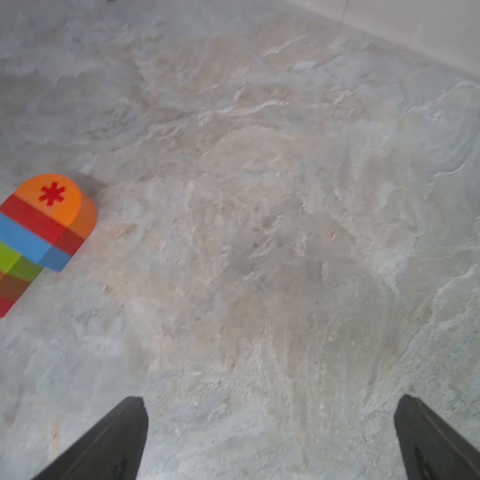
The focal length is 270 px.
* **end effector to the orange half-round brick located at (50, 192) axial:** 18.8 cm
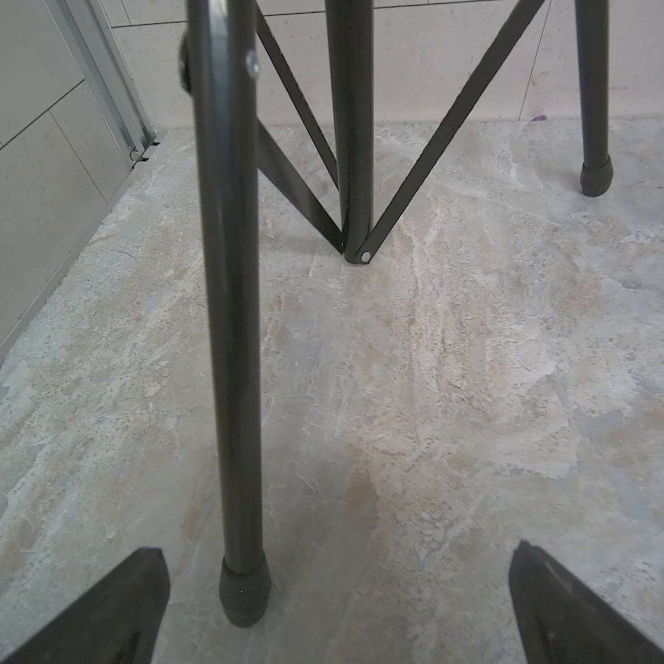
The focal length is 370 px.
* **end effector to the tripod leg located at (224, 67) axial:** 2.0 cm
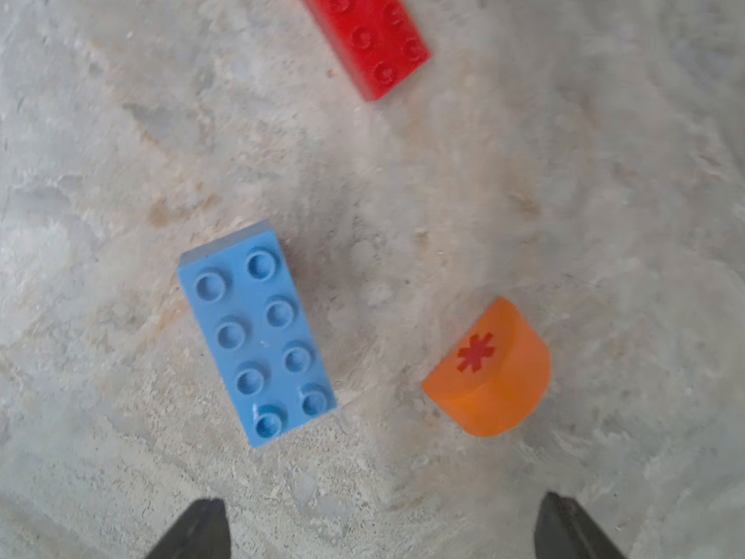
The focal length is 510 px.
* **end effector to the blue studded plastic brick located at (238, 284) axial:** 7.5 cm
